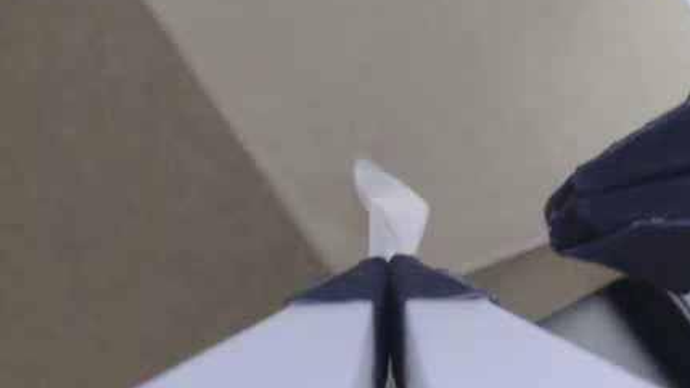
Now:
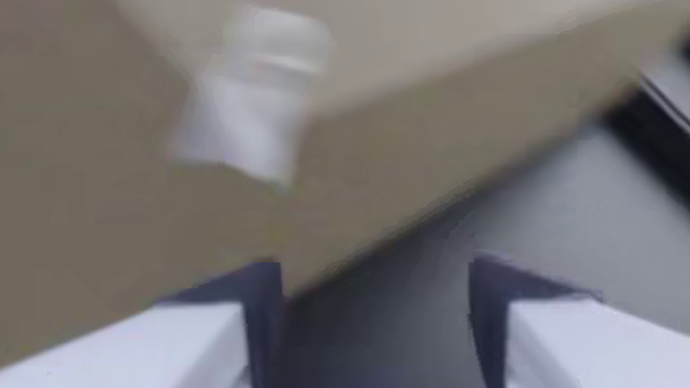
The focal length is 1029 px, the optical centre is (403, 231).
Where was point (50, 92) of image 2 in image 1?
[133, 223]
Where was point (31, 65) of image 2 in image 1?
[118, 190]
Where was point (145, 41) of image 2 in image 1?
[265, 194]
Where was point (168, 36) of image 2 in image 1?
[293, 194]
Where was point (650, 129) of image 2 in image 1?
[653, 314]
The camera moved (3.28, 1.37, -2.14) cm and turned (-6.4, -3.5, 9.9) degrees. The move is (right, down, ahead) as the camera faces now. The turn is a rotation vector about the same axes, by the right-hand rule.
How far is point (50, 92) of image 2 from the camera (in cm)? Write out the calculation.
Same point in image 1: (133, 223)
Lens distortion: small
Without the rotation = (133, 223) rotated by (6.4, 3.5, -9.9) degrees = (191, 150)
Disparity in x = 191 - 50 = 141 px
Pixels from centre = 191 - 403 = -212 px
Depth = (focal length * move right - pixels from centre * move ahead) / disparity = (1029 * 3.28 - (-212) * (-2.14)) / 141 = (3375.12 - 453.68) / 141 = 2921.44 / 141 = 20.7 cm
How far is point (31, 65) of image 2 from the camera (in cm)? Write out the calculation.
Same point in image 1: (118, 190)
Lens distortion: small
Without the rotation = (118, 190) rotated by (6.4, 3.5, -9.9) degrees = (170, 120)
Disparity in x = 170 - 31 = 139 px
Pixels from centre = 170 - 403 = -233 px
Depth = (focal length * move right - pixels from centre * move ahead) / disparity = (1029 * 3.28 - (-233) * (-2.14)) / 139 = (3375.12 - 498.62) / 139 = 2876.5 / 139 = 20.7 cm
